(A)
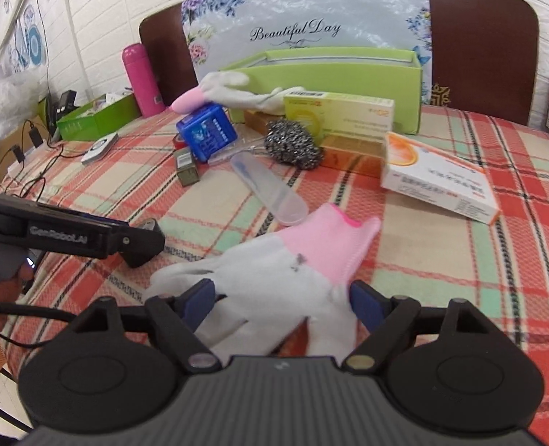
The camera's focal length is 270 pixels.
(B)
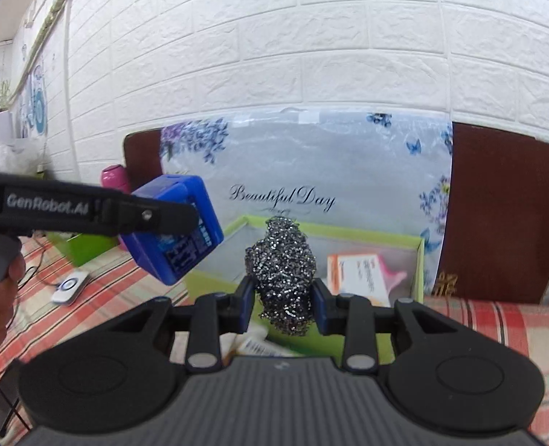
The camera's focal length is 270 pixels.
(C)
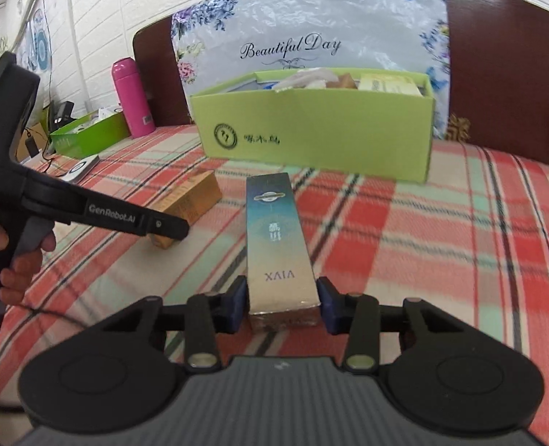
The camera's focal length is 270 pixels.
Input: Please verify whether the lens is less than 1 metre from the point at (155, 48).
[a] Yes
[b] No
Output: [a]
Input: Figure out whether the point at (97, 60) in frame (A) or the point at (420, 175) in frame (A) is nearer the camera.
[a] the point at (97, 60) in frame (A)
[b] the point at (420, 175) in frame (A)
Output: [b]
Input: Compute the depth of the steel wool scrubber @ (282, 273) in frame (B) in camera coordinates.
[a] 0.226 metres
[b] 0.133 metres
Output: [b]
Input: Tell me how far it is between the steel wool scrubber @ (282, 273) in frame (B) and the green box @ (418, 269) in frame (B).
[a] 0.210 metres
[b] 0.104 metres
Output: [a]
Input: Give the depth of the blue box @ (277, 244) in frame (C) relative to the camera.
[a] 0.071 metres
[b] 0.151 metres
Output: [b]
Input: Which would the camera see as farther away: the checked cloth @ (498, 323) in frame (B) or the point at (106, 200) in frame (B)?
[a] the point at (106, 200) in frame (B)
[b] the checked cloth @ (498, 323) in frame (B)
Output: [b]
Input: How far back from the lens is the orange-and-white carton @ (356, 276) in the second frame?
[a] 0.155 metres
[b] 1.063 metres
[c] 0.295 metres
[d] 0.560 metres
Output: [c]
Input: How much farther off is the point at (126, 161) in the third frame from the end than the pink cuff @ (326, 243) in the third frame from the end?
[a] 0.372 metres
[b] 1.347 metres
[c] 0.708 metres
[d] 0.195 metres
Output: [d]
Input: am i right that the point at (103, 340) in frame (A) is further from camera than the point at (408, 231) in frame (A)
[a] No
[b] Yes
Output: [a]
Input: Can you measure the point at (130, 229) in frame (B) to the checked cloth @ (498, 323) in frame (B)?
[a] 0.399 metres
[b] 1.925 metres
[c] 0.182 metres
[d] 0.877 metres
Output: [a]
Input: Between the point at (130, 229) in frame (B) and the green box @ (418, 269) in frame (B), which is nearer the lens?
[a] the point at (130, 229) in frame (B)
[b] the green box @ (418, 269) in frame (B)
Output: [a]
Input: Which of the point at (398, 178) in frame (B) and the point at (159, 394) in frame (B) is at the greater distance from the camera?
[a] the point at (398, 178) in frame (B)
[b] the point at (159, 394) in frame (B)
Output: [a]
